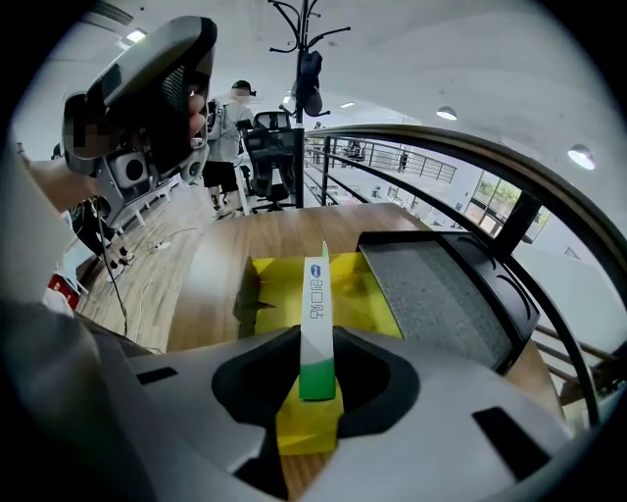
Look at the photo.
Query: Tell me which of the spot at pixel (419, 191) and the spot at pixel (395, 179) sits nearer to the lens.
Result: The spot at pixel (419, 191).
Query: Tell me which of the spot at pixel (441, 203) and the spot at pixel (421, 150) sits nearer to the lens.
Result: The spot at pixel (441, 203).
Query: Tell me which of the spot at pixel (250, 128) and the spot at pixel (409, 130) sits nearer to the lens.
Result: The spot at pixel (409, 130).
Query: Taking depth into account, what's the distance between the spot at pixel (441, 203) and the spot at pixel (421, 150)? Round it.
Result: 325 inches.
